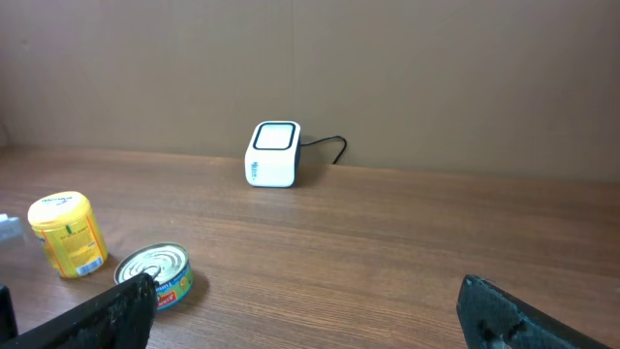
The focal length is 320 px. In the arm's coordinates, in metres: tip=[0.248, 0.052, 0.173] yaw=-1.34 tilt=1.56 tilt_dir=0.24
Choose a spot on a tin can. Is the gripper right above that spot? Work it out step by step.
Tin can: at (61, 216)
Spot straight below the gripper: below the picture
Error right in the picture ≈ -0.272 m
Error up in the picture ≈ 0.210 m
Picture right, in the arm's axes = (cos(yaw), sin(yaw)) = (cos(-1.34), sin(-1.34)) = (0.229, -0.973)
Picture up, in the arm's axes = (-sin(yaw), cos(yaw)) = (0.973, 0.229)
Move = error right × picture right + error up × picture up = -0.272 × (0.229, -0.973) + 0.210 × (0.973, 0.229) = (0.142, 0.313) m
Goal = tip + move = (0.248, 0.052) + (0.142, 0.313) = (0.390, 0.365) m
Distance to move = √(0.142² + 0.313²) = 0.344 m
Lined up (within 0.02 m)? 0.344 ≥ 0.02, so no
